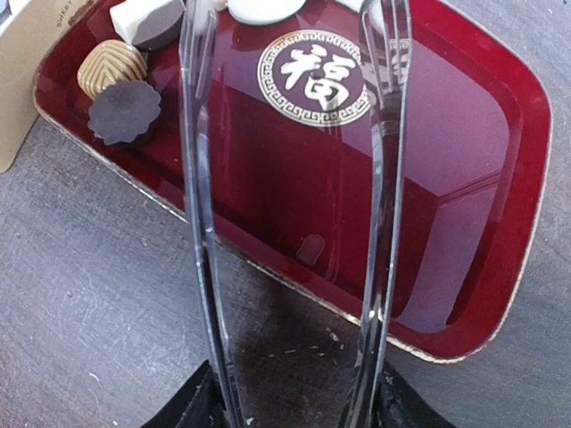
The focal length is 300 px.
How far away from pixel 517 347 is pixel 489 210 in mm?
75

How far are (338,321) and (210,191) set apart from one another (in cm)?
7.1

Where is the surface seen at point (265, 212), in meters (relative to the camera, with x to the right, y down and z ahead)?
(-0.009, 0.000, 0.116)

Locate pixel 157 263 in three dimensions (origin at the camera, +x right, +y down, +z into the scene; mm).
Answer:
(-52, 20, 110)

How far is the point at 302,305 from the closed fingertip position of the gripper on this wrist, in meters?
0.03

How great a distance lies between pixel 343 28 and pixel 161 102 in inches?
3.81

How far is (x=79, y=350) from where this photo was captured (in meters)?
0.10

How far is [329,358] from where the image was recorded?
4.30 inches

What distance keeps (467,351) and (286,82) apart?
0.439ft

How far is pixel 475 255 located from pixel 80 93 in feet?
0.66

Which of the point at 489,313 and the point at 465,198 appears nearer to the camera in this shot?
the point at 489,313

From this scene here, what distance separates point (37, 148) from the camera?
0.372ft

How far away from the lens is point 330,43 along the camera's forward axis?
0.432 feet

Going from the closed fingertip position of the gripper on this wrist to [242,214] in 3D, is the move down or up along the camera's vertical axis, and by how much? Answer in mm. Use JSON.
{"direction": "up", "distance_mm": 54}

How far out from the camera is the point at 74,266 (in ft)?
0.35

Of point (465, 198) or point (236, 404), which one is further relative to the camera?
point (465, 198)

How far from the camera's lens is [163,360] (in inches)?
4.08

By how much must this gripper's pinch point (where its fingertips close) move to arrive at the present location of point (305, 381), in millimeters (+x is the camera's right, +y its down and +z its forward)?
(4, 12, 15)

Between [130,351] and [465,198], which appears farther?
[465,198]

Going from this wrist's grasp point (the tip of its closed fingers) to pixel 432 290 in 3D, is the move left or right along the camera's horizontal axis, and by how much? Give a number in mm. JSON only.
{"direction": "right", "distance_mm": 58}

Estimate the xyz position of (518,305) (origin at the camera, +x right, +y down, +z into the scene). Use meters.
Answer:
(0.117, 0.048, 0.120)

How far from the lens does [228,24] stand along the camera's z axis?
0.13m

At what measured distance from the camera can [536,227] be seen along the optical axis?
128 mm

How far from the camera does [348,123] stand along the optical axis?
0.12 m

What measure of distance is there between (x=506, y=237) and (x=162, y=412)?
0.485 feet
